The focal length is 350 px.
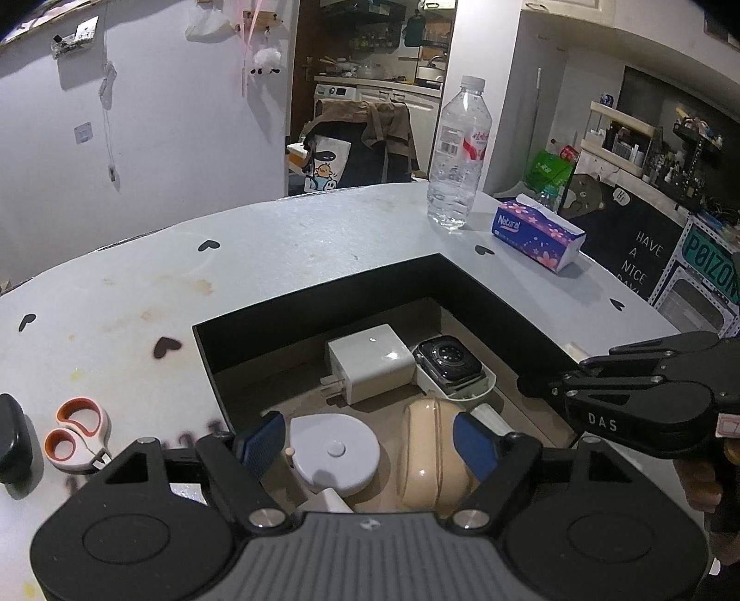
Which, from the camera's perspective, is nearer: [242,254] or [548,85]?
[242,254]

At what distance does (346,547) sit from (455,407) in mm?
153

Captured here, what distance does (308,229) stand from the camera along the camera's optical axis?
1.390 feet

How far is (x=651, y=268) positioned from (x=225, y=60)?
1.733 m

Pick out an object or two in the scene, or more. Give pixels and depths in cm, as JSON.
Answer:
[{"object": "smartwatch", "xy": [445, 363], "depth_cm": 23.3}, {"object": "white charger", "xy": [371, 360], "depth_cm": 23.0}, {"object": "beige earbud case", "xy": [437, 456], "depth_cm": 16.7}, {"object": "black box", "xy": [318, 296], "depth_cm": 22.8}, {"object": "table", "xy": [287, 240], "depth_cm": 39.8}, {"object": "round white case", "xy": [335, 450], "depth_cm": 19.1}]

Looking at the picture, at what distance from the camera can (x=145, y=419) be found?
0.672 ft

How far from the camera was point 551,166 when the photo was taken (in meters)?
1.539

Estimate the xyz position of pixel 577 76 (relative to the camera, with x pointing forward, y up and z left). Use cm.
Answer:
(124.4, 146.0, -116.9)

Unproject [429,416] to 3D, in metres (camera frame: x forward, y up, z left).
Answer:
(0.187, -0.044, -0.034)

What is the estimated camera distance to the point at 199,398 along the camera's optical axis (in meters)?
0.226

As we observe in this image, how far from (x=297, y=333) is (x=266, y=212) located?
0.294 m

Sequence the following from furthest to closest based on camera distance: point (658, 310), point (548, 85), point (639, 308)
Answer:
point (548, 85), point (658, 310), point (639, 308)

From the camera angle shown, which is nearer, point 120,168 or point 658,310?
point 120,168

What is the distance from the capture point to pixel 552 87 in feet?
4.420

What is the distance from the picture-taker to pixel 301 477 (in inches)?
7.39

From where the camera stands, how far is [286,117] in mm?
957

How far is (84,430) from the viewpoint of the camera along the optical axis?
0.182 metres

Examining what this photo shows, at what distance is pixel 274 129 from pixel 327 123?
18.5 centimetres
